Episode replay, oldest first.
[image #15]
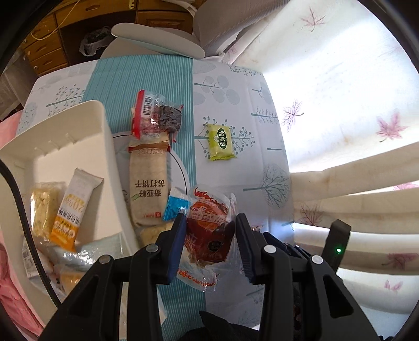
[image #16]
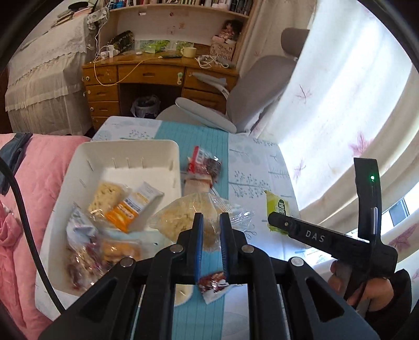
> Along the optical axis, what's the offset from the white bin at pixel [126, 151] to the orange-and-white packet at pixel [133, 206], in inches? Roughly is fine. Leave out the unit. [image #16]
-2
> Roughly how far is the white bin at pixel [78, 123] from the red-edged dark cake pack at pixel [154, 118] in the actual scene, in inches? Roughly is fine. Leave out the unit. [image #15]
5
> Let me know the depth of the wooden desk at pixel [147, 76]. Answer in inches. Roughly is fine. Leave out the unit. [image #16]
35
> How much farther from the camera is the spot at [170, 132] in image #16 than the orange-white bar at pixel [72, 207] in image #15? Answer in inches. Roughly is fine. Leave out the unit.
13
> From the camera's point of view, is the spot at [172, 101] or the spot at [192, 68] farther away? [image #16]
spot at [172, 101]
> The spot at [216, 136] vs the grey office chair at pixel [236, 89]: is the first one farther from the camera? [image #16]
Nope.
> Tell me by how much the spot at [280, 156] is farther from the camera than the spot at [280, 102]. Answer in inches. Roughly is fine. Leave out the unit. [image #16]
4
